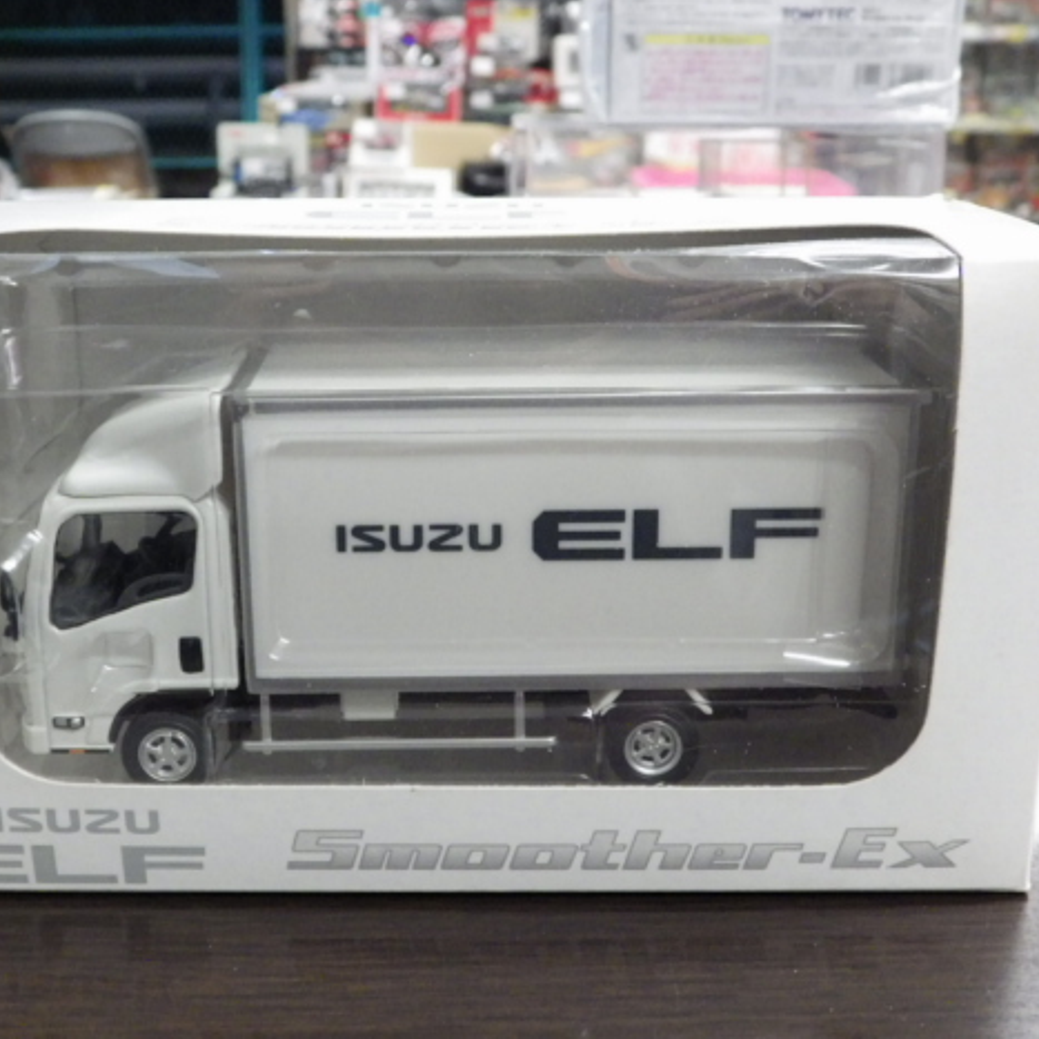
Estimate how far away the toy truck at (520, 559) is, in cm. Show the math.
Endpoints: (26, 571), (901, 537)
Physical size: about 16.5 cm
Apparent size = sqrt((901 - 26)^2 + (571 - 537)^2) = 876 px
Focal length: about 1690 px
Distance from the camera = focal length * physical size / apparent size = 1690 * 16.5 / 876 = 31.8 cm
